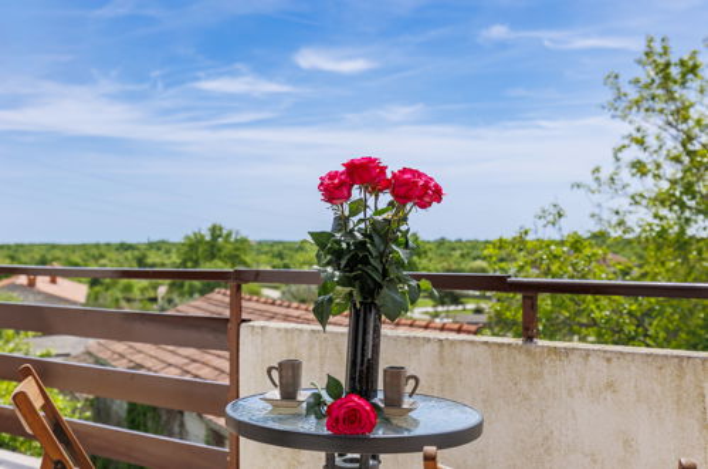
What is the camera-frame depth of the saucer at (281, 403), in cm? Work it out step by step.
Edge pixels: (260, 396), (308, 397)
True span across the view ~ 13.4 cm
Span in the image = sqrt((308 - 260)**2 + (397 - 396)**2) = 48 px
Focal length ~ 770 px
Depth = focal length * true span / span in the image = 770 * 13.4 / 48 = 215.0 cm
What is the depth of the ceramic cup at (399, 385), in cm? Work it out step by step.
Edge pixels: (400, 366), (400, 407)
True span across the view ~ 11.7 cm
Span in the image = 407 - 366 = 41 px
Depth = focal length * true span / span in the image = 770 * 11.7 / 41 = 219.7 cm
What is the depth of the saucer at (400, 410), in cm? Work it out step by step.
Edge pixels: (376, 406), (417, 405)
True span across the view ~ 11.4 cm
Span in the image = sqrt((417 - 376)**2 + (406 - 405)**2) = 41 px
Depth = focal length * true span / span in the image = 770 * 11.4 / 41 = 214.1 cm
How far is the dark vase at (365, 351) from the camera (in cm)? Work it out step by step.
Edge pixels: (366, 303), (361, 396)
True span across the view ~ 26.5 cm
Span in the image = sqrt((366 - 361)**2 + (396 - 303)**2) = 93 px
Depth = focal length * true span / span in the image = 770 * 26.5 / 93 = 219.4 cm
